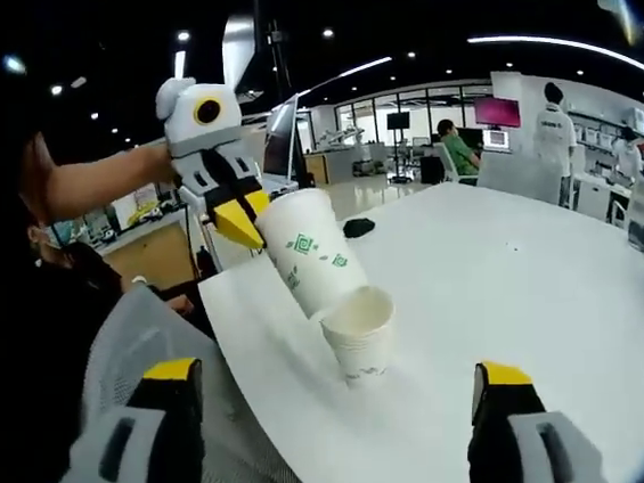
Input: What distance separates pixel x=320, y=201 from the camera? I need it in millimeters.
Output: 182mm.
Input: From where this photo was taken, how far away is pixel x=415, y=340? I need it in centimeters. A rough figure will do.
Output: 29cm.
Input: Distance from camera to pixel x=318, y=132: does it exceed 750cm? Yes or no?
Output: No.
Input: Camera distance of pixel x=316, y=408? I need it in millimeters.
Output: 225mm.
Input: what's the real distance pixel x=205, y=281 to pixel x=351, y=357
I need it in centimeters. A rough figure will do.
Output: 47cm.
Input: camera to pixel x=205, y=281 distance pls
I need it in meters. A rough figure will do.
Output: 0.55m.
